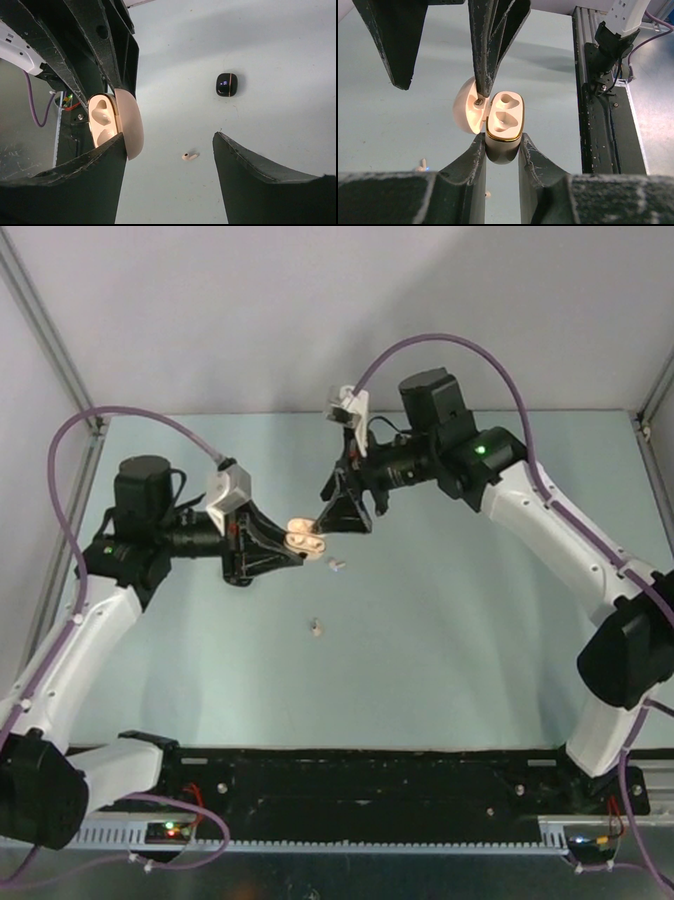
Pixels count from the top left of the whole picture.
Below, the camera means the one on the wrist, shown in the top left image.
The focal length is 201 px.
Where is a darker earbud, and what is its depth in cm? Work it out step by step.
Location: (227, 83)
Endpoints: (226, 73), (226, 97)
Size in pixels = 97 − 73 = 24 px
Real size ≈ 5.1 cm
Distance = focal length × real size ÷ size in pixels = 201 × 5.1 ÷ 24 = 42.7 cm
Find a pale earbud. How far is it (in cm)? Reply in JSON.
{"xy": [189, 156], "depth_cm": 42.3}
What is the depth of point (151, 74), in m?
0.510
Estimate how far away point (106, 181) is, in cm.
9.9
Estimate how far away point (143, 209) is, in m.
0.413
